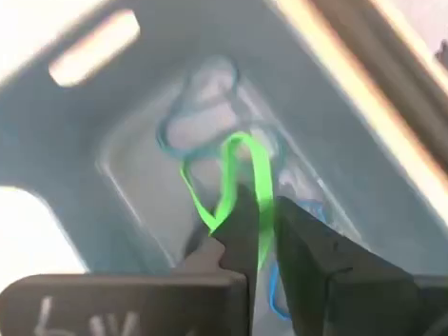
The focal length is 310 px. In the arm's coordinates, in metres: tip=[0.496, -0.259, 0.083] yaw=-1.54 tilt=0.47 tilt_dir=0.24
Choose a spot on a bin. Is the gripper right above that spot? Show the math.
Bin: pixel (40, 156)
Going straight down, the gripper lands at: (261, 208)
Offset right in the picture ≈ -0.112 m
Offset up in the picture ≈ 0.026 m
Picture right, in the arm's axes = (cos(yaw), sin(yaw)) = (cos(-1.54), sin(-1.54)) = (0.031, -1.000)
Picture up, in the arm's axes = (-sin(yaw), cos(yaw)) = (1.000, 0.031)
Move = offset right × picture right + offset up × picture up = -0.112 × (0.031, -1.000) + 0.026 × (1.000, 0.031) = (0.023, 0.113) m
Target = tip + move = (0.496, -0.259) + (0.023, 0.113) = (0.519, -0.146) m
Distance to move = √(0.023² + 0.113²) = 0.115 m
Lined up (within 0.02 m)? 0.115 ≥ 0.02, so no
